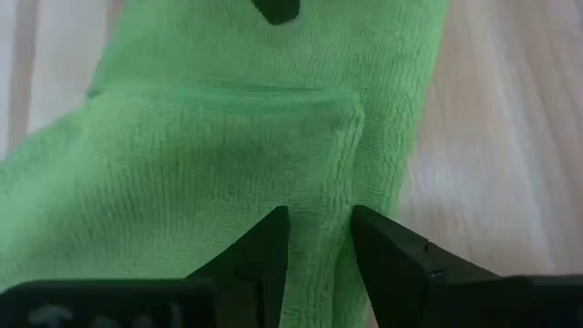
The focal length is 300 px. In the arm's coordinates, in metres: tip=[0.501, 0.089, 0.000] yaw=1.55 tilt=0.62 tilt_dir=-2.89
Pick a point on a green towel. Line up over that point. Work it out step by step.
Green towel: at (342, 182)
Going straight down, the gripper lands at: (320, 215)
Offset right in the picture ≈ 0.009 m
Offset up in the picture ≈ 0.012 m
Picture right, in the arm's axes = (cos(yaw), sin(yaw)) = (cos(1.55), sin(1.55)) = (0.021, 1.000)
Picture up, in the arm's axes = (-sin(yaw), cos(yaw)) = (-1.000, 0.021)
Move = offset right × picture right + offset up × picture up = 0.009 × (0.021, 1.000) + 0.012 × (-1.000, 0.021) = (-0.012, 0.009) m
New position = tip + move = (0.501, 0.089) + (-0.012, 0.009) = (0.489, 0.098) m
Length of the move = √((-0.012)² + 0.009²) = 0.015 m
Lined up to begin with (within 0.02 m)? 0.015 < 0.02, so yes
